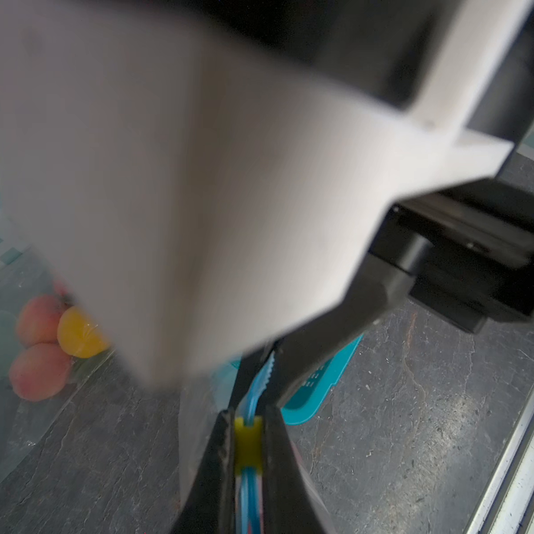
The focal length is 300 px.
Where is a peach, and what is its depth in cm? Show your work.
Pixel: (39, 371)
Edges: (21, 353), (59, 391)
Size in the image = sqrt((59 - 21)**2 + (391 - 353)**2) = 54 px
Real size ~ 6.9 cm
Depth = focal length * real size / size in the image = 300 * 6.9 / 54 = 38.3 cm
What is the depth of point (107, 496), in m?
0.37
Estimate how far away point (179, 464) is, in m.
0.38
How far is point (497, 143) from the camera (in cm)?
6.9
